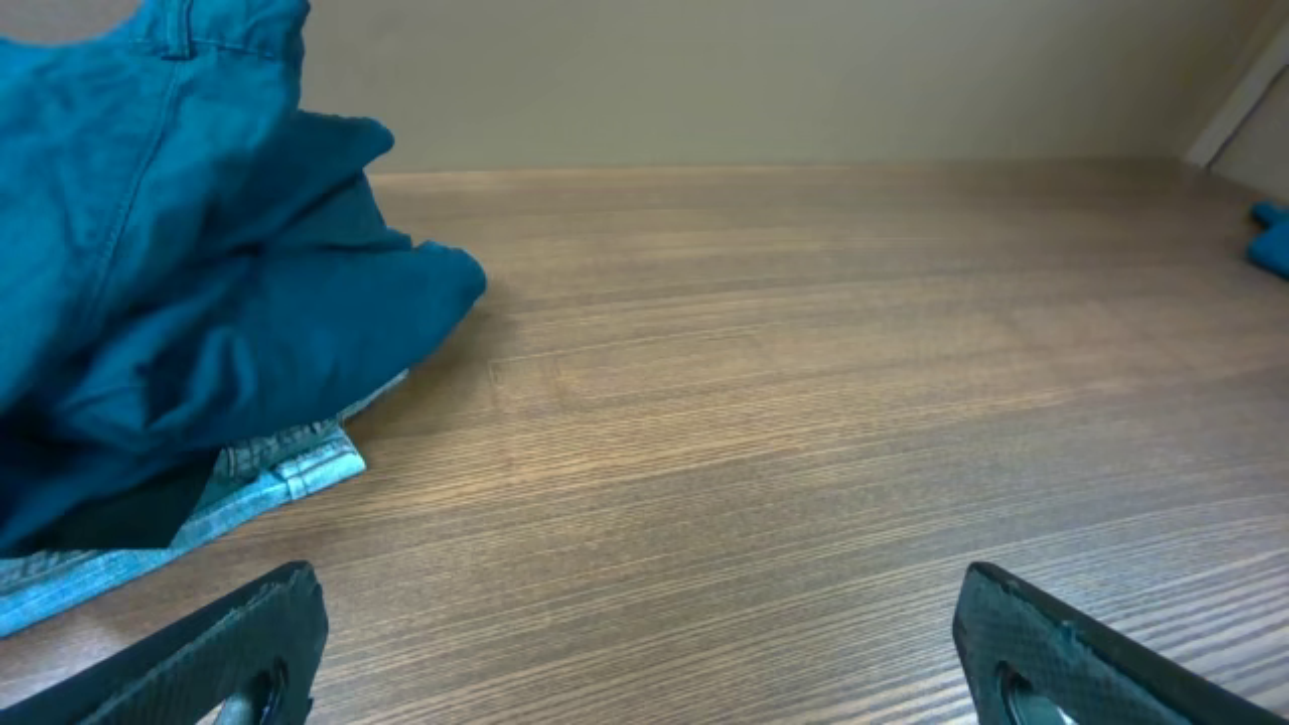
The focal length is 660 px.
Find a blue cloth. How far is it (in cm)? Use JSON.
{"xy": [222, 301], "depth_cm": 25.7}
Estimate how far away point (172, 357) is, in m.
0.226
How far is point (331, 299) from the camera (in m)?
0.295
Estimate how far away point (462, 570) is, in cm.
27.1
